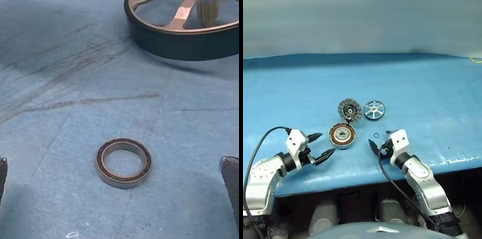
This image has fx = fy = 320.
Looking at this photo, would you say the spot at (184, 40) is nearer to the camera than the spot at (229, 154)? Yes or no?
no
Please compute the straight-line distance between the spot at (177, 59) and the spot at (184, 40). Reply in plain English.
It comes to 1.2 cm.
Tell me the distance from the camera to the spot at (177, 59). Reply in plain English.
It's 16.3 cm away.
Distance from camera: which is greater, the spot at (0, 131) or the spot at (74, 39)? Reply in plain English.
I think the spot at (74, 39).
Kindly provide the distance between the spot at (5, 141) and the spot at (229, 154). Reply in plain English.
It's about 9.1 cm.
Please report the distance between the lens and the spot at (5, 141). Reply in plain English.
I'd say 12.6 cm.
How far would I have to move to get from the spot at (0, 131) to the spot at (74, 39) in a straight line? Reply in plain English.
About 7.6 cm, straight-line.
